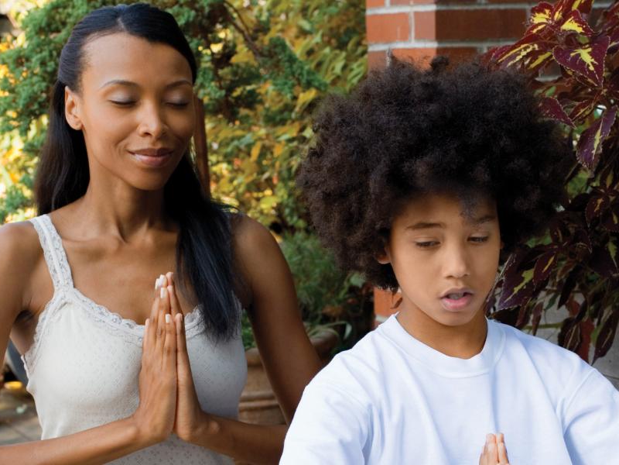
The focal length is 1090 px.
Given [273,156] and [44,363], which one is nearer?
[44,363]

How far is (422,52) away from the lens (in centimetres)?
321

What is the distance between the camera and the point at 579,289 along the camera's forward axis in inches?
101

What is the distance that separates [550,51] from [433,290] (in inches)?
26.4

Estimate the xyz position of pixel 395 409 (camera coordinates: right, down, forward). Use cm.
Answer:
(13, 26, 161)

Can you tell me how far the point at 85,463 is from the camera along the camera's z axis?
1.92 meters

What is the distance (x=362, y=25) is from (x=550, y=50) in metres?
2.72

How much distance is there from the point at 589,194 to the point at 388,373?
29.5 inches

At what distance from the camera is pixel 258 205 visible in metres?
4.76

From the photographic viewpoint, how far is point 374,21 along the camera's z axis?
339 centimetres

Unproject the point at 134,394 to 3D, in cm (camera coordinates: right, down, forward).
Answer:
(-32, 30, 203)

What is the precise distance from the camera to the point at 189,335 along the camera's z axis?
6.72 feet

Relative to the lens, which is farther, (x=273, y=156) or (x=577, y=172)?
(x=273, y=156)

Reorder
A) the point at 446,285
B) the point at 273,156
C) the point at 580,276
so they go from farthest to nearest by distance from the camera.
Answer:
the point at 273,156 → the point at 580,276 → the point at 446,285

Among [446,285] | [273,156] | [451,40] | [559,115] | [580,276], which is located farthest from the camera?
[273,156]

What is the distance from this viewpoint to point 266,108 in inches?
181

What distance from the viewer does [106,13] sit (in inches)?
82.2

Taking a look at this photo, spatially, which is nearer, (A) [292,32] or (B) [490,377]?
(B) [490,377]

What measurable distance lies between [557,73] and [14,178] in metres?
2.97

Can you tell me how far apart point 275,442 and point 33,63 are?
67.5 inches

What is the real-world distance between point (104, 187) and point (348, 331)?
200 centimetres

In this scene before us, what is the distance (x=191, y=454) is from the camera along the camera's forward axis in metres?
2.06

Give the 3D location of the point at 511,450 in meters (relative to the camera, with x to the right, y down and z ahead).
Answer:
(0.30, 0.33, 1.64)
